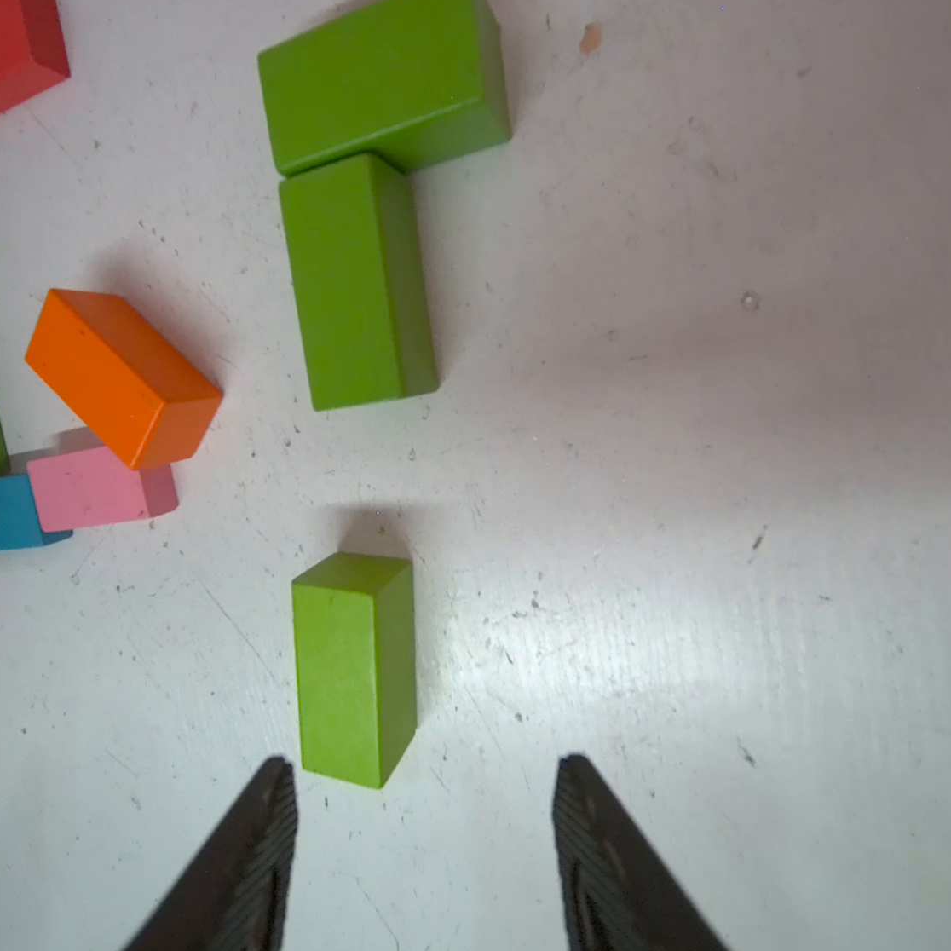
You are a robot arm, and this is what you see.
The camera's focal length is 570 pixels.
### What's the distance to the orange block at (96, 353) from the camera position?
193 millimeters

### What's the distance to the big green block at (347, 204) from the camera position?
153 millimeters

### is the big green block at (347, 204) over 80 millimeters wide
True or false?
False

